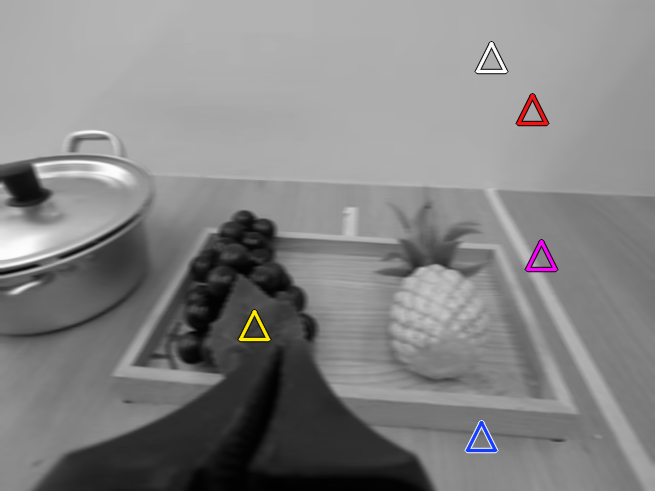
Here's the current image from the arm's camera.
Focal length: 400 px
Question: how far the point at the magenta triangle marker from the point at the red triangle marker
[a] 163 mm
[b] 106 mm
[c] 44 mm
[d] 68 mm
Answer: a

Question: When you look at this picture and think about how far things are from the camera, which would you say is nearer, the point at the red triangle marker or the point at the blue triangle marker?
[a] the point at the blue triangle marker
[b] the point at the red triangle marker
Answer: a

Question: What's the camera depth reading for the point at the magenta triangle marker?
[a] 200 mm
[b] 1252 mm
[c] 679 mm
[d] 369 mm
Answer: d

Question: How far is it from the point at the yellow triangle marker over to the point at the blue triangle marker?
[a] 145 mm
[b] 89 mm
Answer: a

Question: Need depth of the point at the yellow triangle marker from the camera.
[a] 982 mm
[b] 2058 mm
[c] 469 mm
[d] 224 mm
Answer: d

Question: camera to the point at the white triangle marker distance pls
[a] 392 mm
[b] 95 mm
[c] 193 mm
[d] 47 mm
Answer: a

